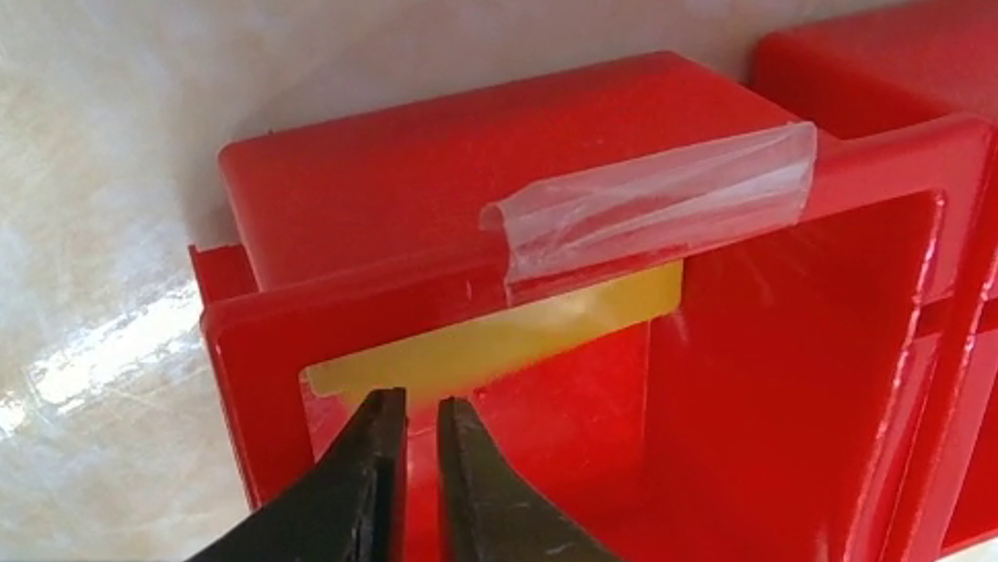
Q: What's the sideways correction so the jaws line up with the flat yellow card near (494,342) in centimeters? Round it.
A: 2 centimeters right
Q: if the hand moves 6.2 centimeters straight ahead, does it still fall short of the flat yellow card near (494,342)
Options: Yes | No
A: No
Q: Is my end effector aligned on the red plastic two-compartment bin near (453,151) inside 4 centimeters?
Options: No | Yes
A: Yes
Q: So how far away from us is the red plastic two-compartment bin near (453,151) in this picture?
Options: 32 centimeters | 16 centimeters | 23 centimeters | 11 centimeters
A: 16 centimeters
